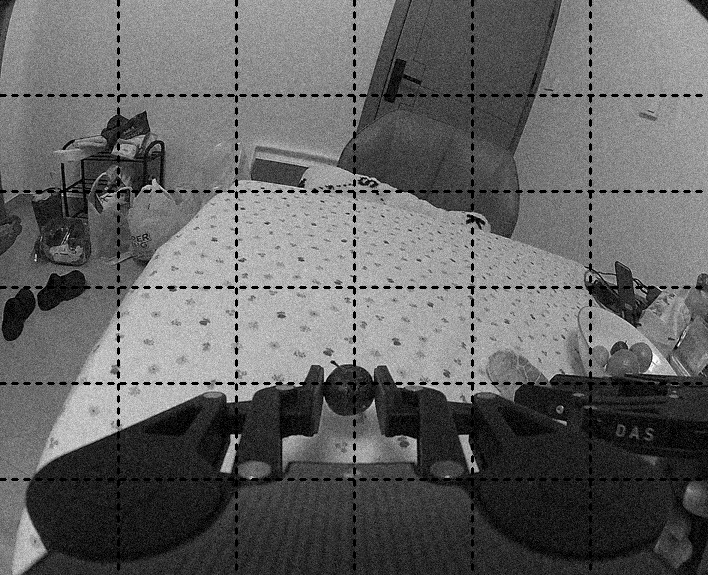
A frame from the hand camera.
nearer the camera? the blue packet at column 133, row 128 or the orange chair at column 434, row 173 The orange chair
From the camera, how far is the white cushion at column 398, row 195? Roughly 0.764 meters
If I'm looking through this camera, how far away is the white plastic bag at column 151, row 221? Roughly 1.181 meters
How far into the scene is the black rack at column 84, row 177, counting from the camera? Roughly 1.412 meters
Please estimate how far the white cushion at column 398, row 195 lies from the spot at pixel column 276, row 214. Roughly 0.454 meters
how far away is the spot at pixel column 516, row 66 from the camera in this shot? Roughly 1.300 meters
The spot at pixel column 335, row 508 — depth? Roughly 0.049 meters
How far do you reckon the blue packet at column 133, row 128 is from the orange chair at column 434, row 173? Roughly 1.519 meters
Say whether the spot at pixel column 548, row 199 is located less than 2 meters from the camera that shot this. Yes
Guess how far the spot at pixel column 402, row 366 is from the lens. Roughly 0.231 meters
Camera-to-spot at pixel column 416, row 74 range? Roughly 1.350 meters
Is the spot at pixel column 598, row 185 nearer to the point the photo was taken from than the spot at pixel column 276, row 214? No
